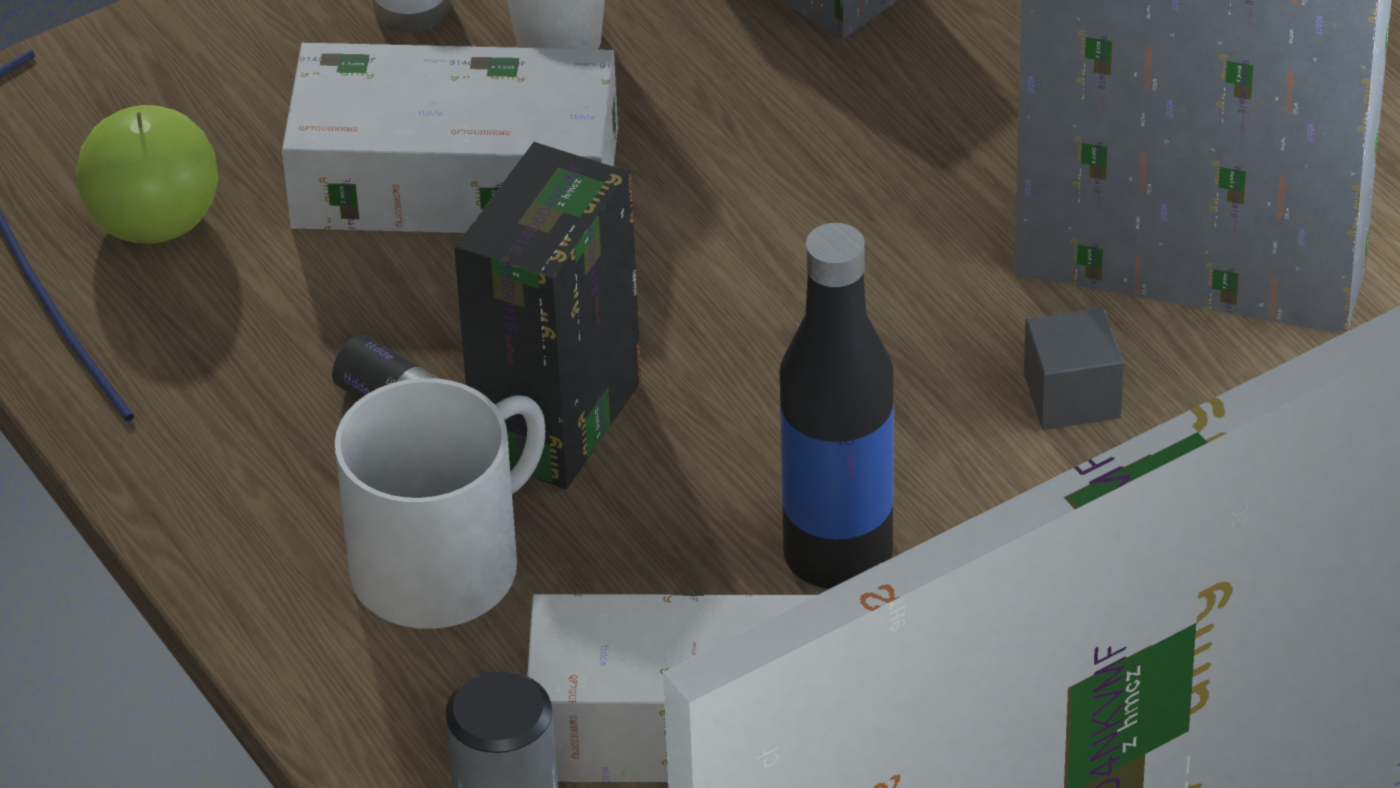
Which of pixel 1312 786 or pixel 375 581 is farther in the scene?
pixel 375 581

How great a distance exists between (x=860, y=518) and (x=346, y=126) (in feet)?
1.389

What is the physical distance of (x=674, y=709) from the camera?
202.7 centimetres

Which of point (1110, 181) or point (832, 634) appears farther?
point (1110, 181)

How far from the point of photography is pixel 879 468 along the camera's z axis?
2642 mm

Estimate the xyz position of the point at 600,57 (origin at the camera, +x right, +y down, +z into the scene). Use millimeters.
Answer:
(-58, -197, 2910)

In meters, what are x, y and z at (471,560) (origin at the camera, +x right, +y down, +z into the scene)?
(-0.122, 0.089, 2.655)

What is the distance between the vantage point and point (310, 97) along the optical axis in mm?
2892

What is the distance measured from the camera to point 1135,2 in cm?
269.3

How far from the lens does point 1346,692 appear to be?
229.3cm

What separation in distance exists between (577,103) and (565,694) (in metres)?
0.455

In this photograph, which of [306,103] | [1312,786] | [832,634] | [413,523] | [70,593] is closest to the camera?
[832,634]

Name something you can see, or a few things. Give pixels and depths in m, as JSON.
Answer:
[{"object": "box", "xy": [553, 303], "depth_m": 2.650}]

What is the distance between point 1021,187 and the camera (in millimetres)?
2814

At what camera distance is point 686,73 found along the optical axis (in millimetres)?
2994

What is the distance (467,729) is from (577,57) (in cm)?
58.4

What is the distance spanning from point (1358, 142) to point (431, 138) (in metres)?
0.535

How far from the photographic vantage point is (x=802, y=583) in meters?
2.699
